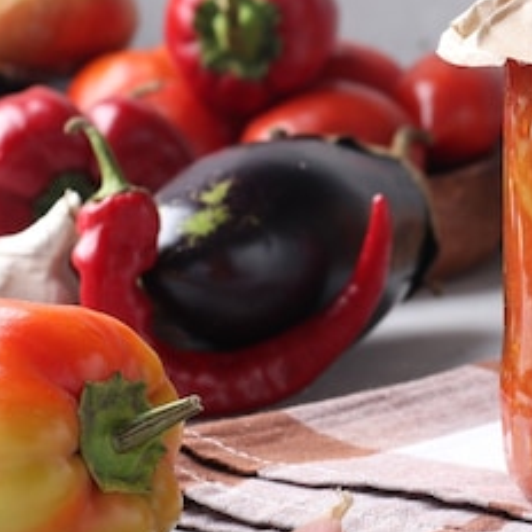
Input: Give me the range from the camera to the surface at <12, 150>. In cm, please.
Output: around 96.2 cm
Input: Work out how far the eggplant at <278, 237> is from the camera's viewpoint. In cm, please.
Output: around 90.4 cm
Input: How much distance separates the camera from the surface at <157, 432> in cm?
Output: around 73.9 cm
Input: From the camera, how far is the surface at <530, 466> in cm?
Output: around 77.6 cm
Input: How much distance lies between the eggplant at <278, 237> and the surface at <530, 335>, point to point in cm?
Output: around 15.1 cm
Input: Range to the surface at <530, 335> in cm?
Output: around 77.1 cm
